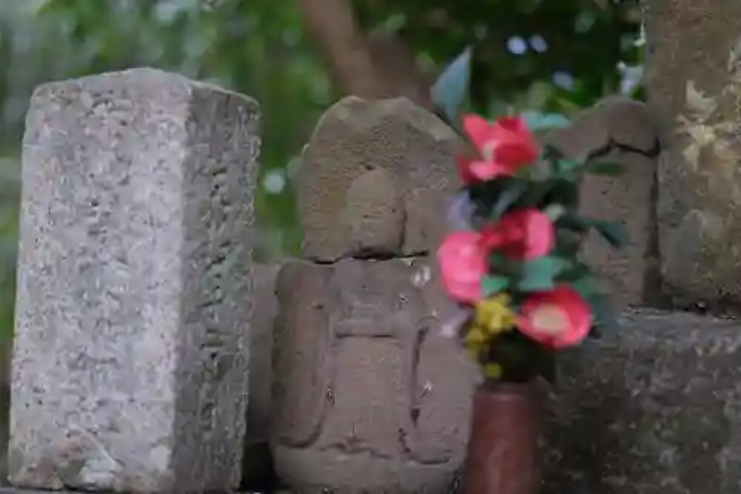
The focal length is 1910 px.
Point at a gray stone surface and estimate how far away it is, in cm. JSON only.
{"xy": [134, 285], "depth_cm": 217.8}
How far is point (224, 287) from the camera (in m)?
2.233
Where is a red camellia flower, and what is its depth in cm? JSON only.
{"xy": [498, 147], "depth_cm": 203.4}
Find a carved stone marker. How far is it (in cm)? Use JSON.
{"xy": [620, 193], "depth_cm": 238.1}
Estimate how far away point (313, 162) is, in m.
2.414
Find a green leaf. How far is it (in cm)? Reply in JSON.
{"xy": [454, 85], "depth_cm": 214.9}
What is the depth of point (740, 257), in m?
2.157
